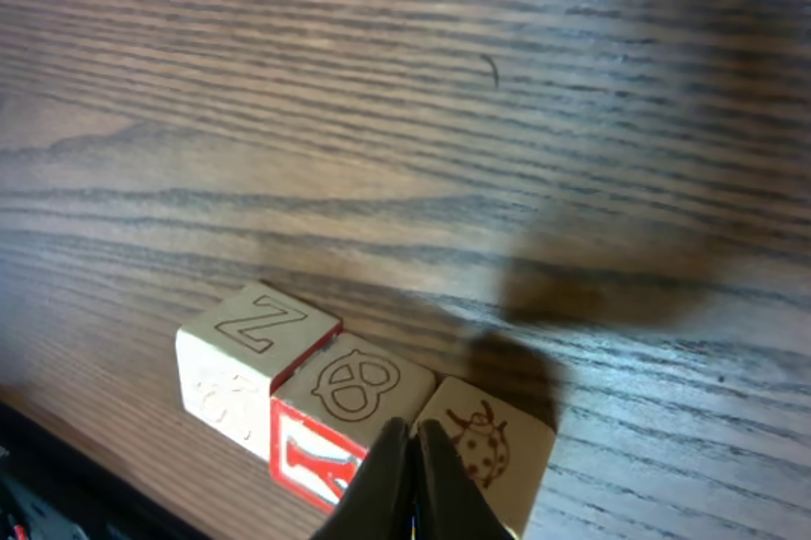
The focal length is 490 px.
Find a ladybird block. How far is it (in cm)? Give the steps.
Location: (501, 439)
Edges: (425, 409), (538, 485)
Apparent span = sqrt((538 - 425)^2 + (485 - 409)^2) = 136 px
Physical span ≈ 2.9 cm
Depth = focal length * physical span / apparent span = 490 * 2.9 / 136 = 10.4 cm
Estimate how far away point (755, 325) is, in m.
0.09
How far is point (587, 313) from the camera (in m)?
0.10
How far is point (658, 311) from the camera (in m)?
0.09
